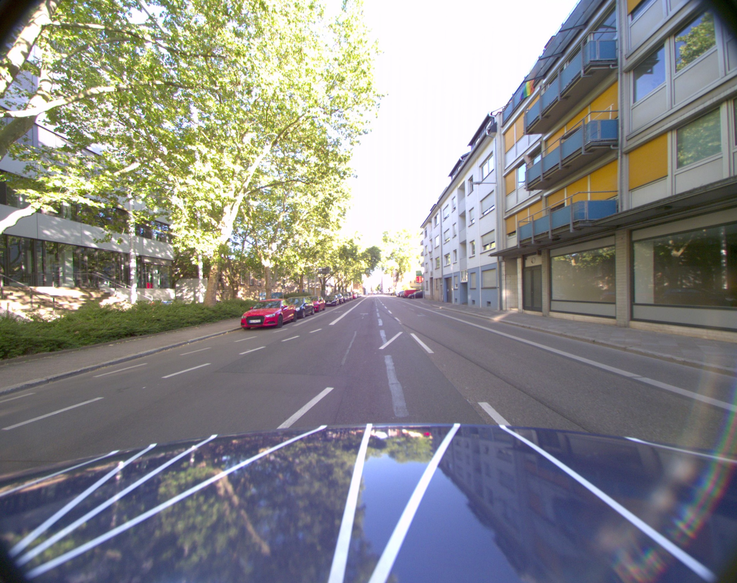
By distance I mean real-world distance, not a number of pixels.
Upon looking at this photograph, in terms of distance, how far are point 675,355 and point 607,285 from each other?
27.3ft

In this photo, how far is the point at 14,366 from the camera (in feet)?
20.4

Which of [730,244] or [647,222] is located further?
[730,244]

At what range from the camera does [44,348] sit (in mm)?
6872

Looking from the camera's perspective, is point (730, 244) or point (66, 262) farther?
point (66, 262)

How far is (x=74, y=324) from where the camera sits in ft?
27.5

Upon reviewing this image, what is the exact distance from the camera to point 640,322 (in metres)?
8.54

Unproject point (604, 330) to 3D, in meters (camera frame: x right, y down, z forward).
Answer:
(8.39, 1.30, 9.25)

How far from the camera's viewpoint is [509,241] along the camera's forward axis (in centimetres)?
1667

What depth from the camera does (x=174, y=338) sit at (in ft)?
34.0

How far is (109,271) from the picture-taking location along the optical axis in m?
26.6

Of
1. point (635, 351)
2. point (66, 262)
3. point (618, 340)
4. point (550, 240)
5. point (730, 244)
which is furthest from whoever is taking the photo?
point (66, 262)

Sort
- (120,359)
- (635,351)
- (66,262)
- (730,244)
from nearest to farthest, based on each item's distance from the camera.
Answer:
1. (635,351)
2. (120,359)
3. (730,244)
4. (66,262)

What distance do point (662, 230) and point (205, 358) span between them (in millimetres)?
14014

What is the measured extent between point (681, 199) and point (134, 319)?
17926 mm

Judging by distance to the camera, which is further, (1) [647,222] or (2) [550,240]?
(2) [550,240]

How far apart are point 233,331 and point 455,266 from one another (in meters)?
22.2

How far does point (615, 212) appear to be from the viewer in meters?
8.99

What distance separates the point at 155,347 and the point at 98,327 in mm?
1828

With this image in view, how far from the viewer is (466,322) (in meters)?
13.9

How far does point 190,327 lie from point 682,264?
24.1 m

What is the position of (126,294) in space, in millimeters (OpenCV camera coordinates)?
(-21144, 7, 22495)

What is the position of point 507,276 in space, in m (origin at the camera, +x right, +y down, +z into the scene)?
(8.99, -1.13, 16.84)
